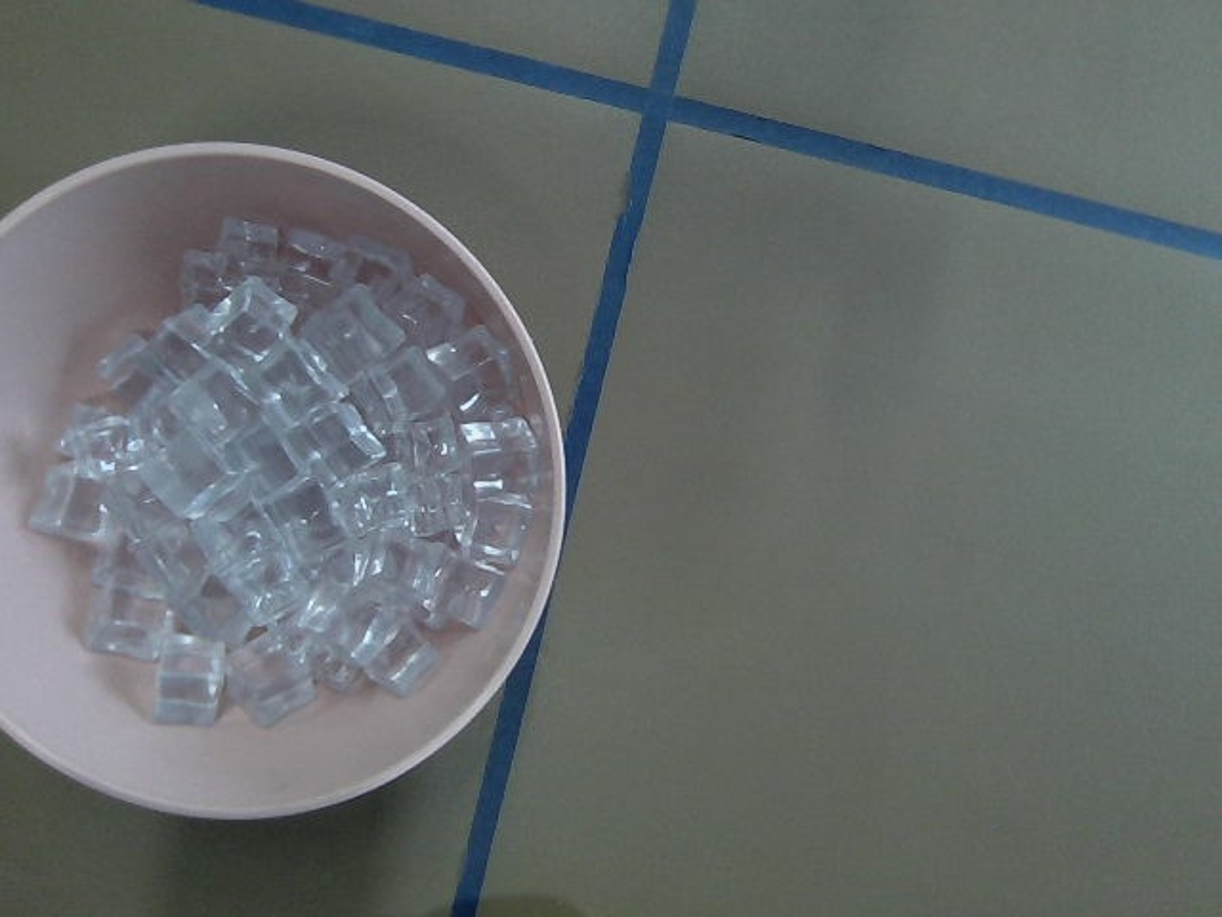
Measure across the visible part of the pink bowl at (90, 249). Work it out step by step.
True size ~ 20.0 cm
Edge pixels: (281, 149), (281, 814)
Size in pixels = 814 - 149 = 665 px
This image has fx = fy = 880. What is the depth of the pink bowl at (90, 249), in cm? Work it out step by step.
Distance = focal length * true size / size in pixels = 880 * 20.0 / 665 = 26.5 cm
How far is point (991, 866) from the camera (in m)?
0.376
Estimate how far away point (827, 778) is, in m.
0.372
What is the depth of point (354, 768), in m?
0.283
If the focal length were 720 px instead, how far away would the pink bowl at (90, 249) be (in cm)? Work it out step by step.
Distance = focal length * true size / size in pixels = 720 * 20.0 / 665 = 21.7 cm
